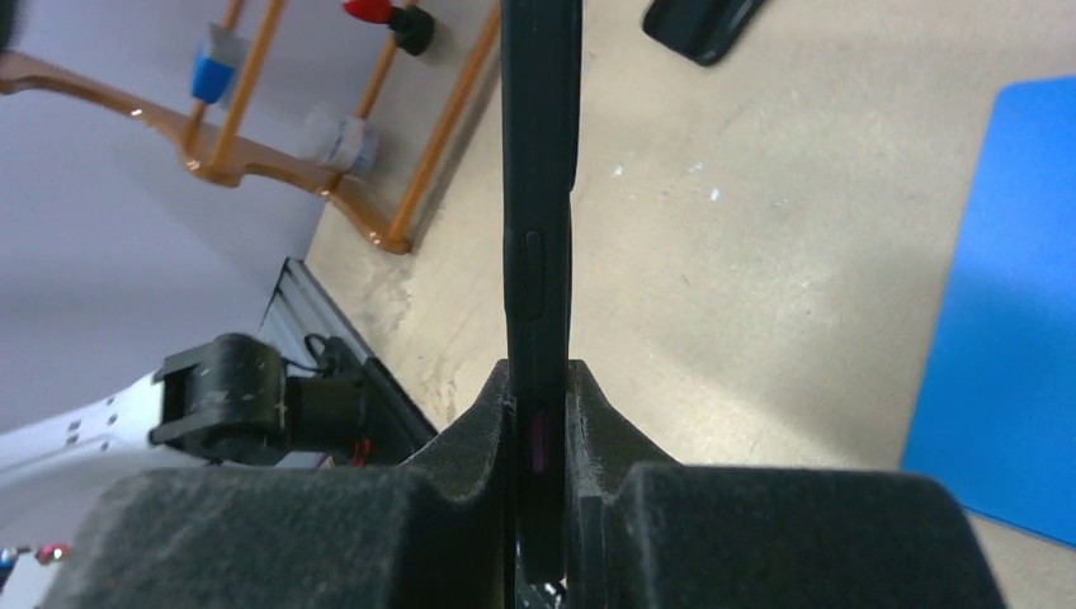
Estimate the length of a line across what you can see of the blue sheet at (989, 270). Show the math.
True size ~ 14.6 cm
Endpoints: (989, 126), (989, 517)
Apparent size = 517 - 126 = 391 px
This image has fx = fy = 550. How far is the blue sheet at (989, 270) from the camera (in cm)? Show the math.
Depth = focal length * true size / apparent size = 550 * 14.6 / 391 = 20.5 cm
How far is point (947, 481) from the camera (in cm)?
20.0
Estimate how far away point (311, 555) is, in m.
0.031
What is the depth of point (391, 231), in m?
0.475
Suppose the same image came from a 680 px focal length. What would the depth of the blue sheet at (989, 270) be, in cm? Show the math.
Depth = focal length * true size / apparent size = 680 * 14.6 / 391 = 25.4 cm
